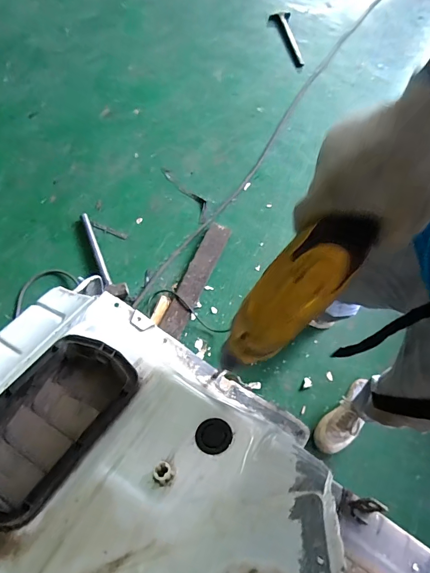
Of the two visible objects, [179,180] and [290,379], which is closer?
[290,379]

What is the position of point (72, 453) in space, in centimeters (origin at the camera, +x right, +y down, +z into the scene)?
(-12.7, 15.0, 33.3)

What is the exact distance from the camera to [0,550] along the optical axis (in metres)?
0.30

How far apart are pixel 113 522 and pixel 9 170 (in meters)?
1.53

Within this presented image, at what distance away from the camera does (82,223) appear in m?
1.34

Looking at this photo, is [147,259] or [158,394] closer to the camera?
[158,394]

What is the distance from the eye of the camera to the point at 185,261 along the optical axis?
1281 millimetres

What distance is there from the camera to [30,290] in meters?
1.29

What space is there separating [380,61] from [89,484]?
2.01 metres

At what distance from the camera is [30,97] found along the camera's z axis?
5.646ft

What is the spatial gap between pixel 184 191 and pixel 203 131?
0.975 feet

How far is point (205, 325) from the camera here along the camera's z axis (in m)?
1.23

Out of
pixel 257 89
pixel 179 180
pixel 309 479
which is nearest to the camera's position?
pixel 309 479

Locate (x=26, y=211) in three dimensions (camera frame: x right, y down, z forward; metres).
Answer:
(-0.693, -0.271, 1.444)

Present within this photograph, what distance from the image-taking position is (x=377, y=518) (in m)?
0.62

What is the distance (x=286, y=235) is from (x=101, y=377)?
3.589ft

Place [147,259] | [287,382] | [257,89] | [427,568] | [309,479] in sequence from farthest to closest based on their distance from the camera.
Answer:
1. [257,89]
2. [147,259]
3. [287,382]
4. [427,568]
5. [309,479]

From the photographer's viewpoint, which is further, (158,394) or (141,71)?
(141,71)

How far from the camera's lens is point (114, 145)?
61.98 inches

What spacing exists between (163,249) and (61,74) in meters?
1.01

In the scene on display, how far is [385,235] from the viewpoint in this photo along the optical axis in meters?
0.28

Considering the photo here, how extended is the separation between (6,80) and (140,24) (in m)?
0.62

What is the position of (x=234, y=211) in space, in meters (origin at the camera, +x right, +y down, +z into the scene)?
(0.071, -0.270, 1.393)
